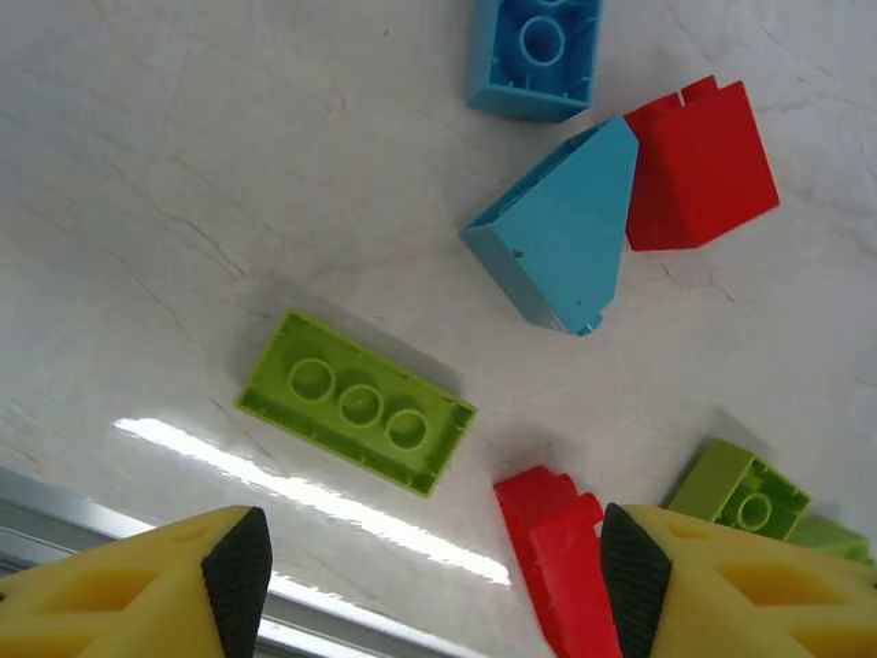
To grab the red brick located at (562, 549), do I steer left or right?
right
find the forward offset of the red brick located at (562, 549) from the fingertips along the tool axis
43 mm
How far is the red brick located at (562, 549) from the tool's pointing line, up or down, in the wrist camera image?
down by 52 mm
